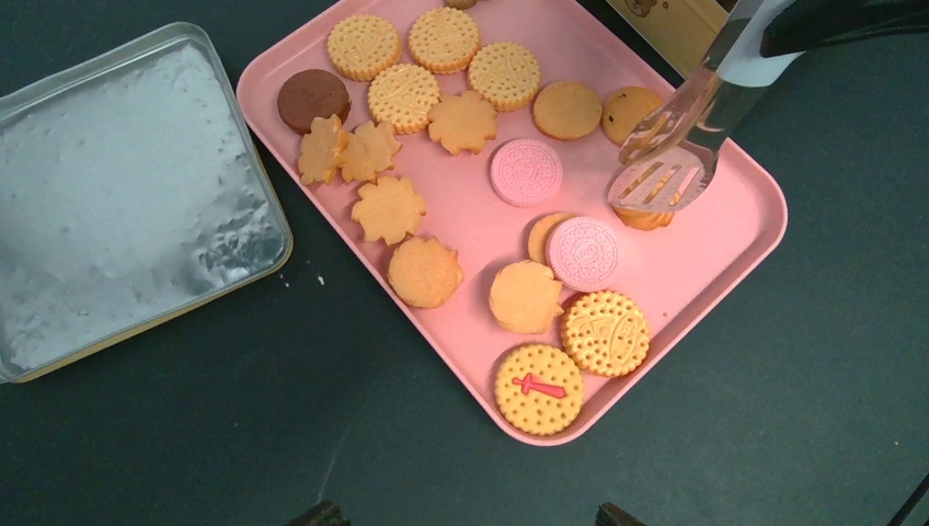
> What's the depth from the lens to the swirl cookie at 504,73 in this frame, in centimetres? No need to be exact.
about 30 centimetres
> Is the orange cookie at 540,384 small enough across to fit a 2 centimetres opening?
nope
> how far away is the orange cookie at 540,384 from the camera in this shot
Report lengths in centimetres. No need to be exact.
about 26 centimetres
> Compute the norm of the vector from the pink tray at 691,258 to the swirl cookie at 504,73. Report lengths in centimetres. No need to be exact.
about 16 centimetres
